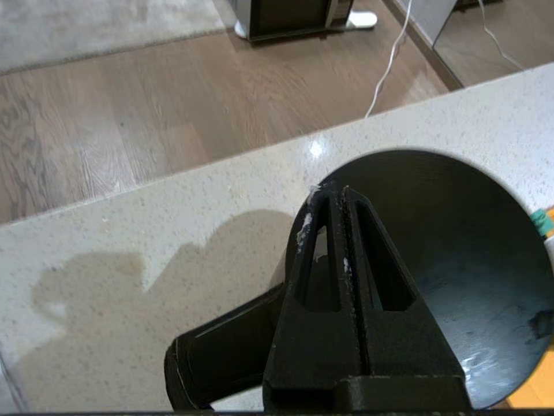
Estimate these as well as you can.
Between the spot at pixel [465, 71] and the kettle at [454, 277], the one that lies farther from the camera is the spot at pixel [465, 71].
Between the spot at pixel [244, 40] and the spot at pixel [3, 141], the one that lies farther from the camera is the spot at pixel [244, 40].
Between the spot at pixel [143, 305] and the spot at pixel [459, 150], the one that lies farther from the camera is the spot at pixel [459, 150].
Between the spot at pixel [105, 97] and the spot at pixel [517, 354], the one that lies farther from the camera is the spot at pixel [105, 97].
In the real scene, the kettle at [454, 277] and the spot at pixel [105, 97] are separated by 156.3cm, point to point.
As the crow flies, the spot at pixel [459, 150] to the spot at pixel [244, 40] is 147.8cm.
